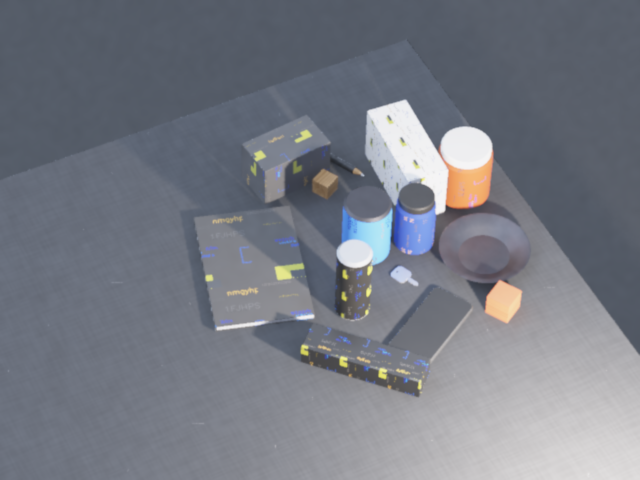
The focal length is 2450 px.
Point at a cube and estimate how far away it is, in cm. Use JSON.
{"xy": [503, 301], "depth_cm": 368.4}
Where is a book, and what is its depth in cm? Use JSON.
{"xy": [253, 268], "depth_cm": 375.3}
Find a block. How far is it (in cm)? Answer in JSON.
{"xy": [325, 184], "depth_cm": 384.3}
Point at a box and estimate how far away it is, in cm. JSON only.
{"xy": [365, 360], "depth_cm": 360.5}
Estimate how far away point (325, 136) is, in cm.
384.4
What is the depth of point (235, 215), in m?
3.822
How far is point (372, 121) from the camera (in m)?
3.840
